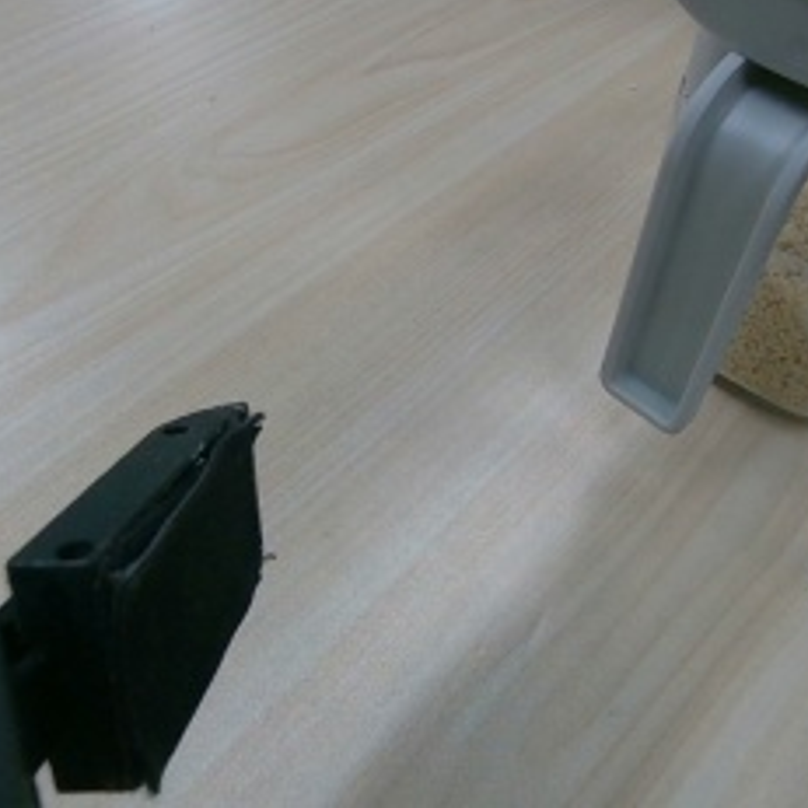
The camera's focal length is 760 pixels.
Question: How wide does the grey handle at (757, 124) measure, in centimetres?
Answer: That'd be about 2.2 cm.

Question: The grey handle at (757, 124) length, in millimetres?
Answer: It's 68 mm long.

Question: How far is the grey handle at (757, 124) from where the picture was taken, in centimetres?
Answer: It's roughly 12.2 cm from the lens.

